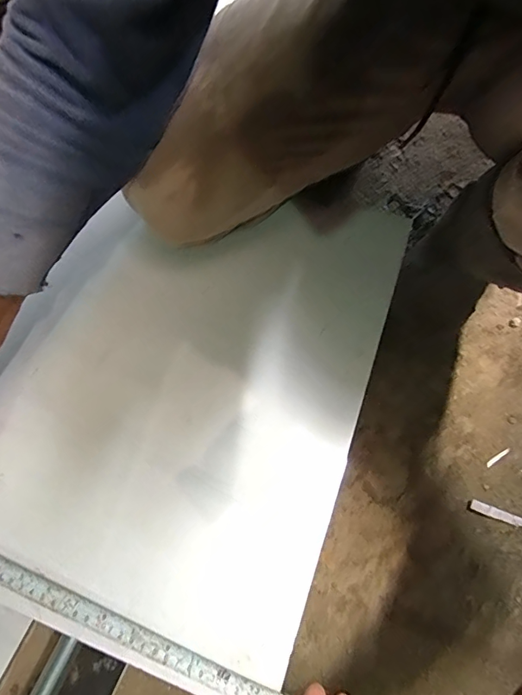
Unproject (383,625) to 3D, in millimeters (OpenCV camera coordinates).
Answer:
(129, 301, 463)

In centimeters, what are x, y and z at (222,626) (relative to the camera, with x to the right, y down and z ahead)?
(-3.2, 22.5, 33.1)

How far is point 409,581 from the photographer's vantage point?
0.48 metres

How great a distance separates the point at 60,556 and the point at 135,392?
5.96 inches

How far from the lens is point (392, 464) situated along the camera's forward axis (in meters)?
0.52

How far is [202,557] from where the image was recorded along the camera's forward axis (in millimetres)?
344

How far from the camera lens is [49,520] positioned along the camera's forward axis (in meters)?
0.34

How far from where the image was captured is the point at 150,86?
0.29 meters

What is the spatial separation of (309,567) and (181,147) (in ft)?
1.18

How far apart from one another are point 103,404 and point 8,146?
0.22 meters

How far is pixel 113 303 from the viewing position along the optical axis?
1.388 feet

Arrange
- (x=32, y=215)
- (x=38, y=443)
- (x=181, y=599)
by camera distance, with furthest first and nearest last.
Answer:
(x=38, y=443)
(x=181, y=599)
(x=32, y=215)

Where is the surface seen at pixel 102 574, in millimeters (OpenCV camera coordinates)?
(-130, 185, 326)

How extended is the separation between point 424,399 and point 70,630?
453 millimetres

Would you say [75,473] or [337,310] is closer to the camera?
[75,473]

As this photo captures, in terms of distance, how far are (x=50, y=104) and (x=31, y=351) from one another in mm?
224

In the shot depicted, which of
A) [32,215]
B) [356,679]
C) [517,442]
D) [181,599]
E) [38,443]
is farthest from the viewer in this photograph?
[517,442]

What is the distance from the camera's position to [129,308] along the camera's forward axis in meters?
0.42

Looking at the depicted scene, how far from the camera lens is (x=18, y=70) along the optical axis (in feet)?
0.83

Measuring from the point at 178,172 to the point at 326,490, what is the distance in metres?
0.30

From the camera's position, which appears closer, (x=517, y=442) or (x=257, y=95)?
(x=257, y=95)

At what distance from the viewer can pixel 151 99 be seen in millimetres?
297

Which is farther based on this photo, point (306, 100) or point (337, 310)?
point (337, 310)
